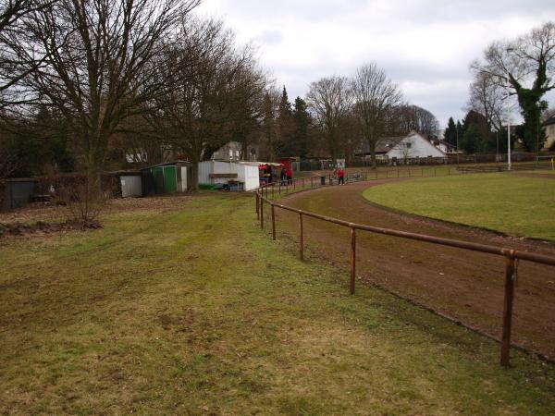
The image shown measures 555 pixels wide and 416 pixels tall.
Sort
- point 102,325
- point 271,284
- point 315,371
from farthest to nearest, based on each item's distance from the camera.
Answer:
point 271,284, point 102,325, point 315,371

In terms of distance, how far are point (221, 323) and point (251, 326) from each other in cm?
37

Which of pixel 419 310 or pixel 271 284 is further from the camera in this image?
pixel 271 284

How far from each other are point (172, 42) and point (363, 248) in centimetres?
1779

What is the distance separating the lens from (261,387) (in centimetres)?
352

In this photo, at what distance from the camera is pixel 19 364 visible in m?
4.07

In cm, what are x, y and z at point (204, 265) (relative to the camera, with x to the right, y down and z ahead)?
(-133, 106, 811)

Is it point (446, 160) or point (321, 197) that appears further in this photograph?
point (446, 160)

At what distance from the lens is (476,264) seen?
28.6 feet

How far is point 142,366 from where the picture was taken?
12.9 ft

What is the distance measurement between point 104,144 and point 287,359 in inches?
869

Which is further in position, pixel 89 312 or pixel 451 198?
pixel 451 198

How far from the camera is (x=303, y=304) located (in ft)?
18.7

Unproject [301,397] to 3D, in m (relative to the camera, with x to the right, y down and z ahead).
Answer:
(0.18, 1.44, 3.36)

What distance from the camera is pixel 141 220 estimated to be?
16.7 meters

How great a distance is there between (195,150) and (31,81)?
1634 centimetres

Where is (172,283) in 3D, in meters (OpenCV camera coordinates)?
(-1.63, 1.17, 6.84)

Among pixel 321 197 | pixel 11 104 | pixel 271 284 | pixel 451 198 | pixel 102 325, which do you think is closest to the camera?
pixel 102 325

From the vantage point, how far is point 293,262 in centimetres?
849

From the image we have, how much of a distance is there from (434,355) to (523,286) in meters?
4.11

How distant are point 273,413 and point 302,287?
3.44 meters

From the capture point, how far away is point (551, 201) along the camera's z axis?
746 inches

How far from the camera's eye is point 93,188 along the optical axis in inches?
739
